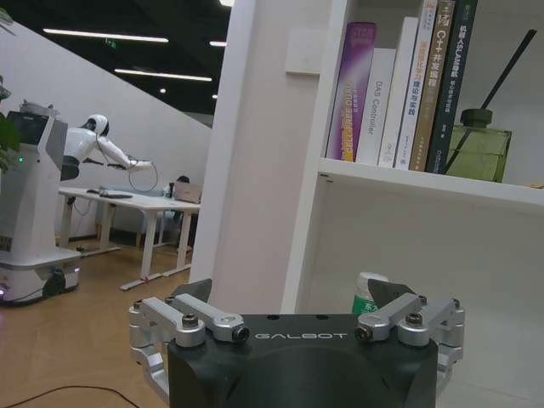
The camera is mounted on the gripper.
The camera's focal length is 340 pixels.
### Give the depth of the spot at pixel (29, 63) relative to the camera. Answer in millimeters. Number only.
3227

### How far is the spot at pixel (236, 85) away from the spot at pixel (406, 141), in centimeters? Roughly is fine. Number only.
39

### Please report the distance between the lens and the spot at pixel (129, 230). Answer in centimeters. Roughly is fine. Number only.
430

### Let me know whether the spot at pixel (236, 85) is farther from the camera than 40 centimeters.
yes

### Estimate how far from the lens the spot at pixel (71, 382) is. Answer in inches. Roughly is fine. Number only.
61

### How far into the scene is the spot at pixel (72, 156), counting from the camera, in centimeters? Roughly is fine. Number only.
248

